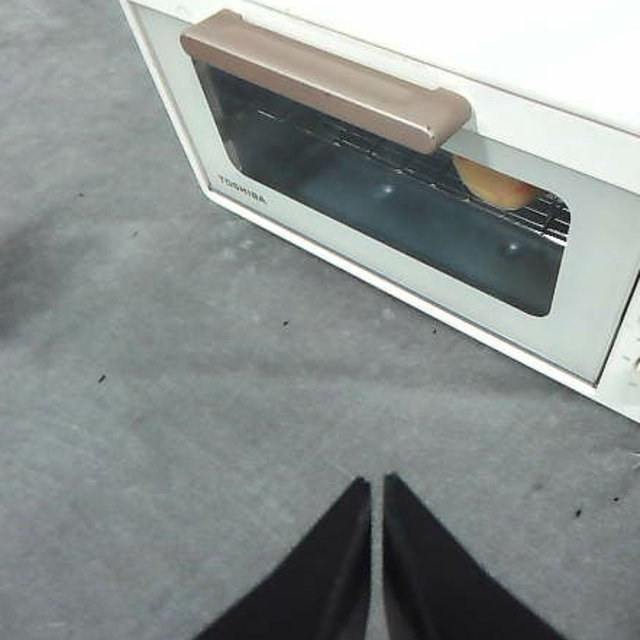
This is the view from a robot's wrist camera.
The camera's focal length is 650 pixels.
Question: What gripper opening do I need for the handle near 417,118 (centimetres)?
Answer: Around 2.4 centimetres

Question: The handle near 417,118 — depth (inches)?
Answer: Around 9.6 inches

